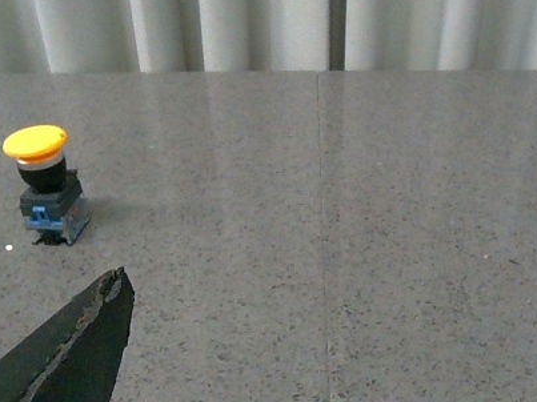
The real width of the yellow button at pixel <33, 143> is roughly 37 millimeters.
Looking through the camera, the yellow button at pixel <33, 143> is about 332 millimeters away.
